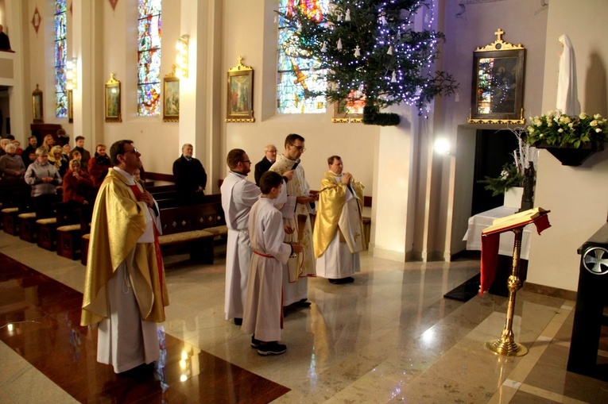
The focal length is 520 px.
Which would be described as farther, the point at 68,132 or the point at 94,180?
the point at 68,132

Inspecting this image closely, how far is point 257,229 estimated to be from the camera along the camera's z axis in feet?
14.3

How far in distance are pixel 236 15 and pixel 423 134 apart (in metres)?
5.37

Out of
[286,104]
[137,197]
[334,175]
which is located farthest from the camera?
[286,104]

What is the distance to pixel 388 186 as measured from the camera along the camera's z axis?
834 cm

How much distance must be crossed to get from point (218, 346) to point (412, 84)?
4502 millimetres

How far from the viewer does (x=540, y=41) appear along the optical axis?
7406 millimetres

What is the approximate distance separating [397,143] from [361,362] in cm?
451

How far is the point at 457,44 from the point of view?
809 cm

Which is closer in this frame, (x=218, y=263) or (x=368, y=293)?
(x=368, y=293)

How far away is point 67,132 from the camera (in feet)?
54.5

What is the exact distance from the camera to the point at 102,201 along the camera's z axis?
13.0ft

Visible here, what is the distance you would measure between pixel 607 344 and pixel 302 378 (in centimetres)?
272

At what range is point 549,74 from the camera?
235 inches

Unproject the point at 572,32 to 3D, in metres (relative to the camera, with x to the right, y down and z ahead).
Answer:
(2.99, -1.88, 5.77)

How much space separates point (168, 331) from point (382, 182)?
4468 millimetres

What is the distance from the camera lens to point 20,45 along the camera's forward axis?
17.8 m

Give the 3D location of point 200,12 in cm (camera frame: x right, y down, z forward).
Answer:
(-226, -415, 1132)

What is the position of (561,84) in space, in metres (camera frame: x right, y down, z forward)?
(2.75, -1.26, 5.54)

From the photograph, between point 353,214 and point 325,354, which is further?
point 353,214

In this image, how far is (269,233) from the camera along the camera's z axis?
14.1ft

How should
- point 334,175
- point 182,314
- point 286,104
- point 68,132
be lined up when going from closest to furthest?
point 182,314
point 334,175
point 286,104
point 68,132

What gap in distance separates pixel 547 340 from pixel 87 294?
3.93 metres
